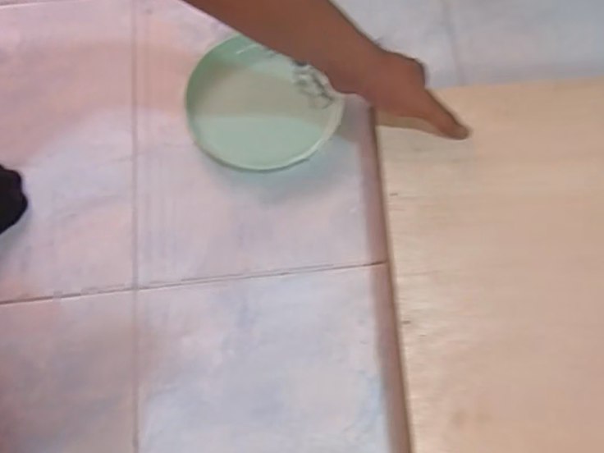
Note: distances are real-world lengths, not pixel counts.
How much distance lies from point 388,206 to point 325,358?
16.4 cm

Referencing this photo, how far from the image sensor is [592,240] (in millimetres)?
540

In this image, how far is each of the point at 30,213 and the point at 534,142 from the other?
54.4cm

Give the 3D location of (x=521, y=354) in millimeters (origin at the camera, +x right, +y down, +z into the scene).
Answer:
(194, 114, 507)

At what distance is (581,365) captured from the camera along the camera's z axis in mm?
502

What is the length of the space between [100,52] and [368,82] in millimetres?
374

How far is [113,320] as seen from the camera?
598mm

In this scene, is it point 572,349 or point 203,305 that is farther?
point 203,305

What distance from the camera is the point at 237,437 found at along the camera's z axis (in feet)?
1.800

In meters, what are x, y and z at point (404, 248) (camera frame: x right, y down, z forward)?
(0.097, 0.021, 0.546)

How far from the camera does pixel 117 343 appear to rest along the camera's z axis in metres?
0.590

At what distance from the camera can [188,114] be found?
0.666m

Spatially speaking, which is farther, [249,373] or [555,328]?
[249,373]

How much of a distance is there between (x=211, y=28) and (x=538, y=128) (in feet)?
1.374

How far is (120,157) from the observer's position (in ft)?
2.173

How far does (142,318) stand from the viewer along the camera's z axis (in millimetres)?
597

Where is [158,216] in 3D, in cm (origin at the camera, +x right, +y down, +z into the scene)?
(-15.8, -1.1, 63.4)

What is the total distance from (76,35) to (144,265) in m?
0.331

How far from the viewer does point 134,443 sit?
1.814 ft

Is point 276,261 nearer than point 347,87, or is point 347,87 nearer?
point 347,87

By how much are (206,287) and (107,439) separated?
174 mm
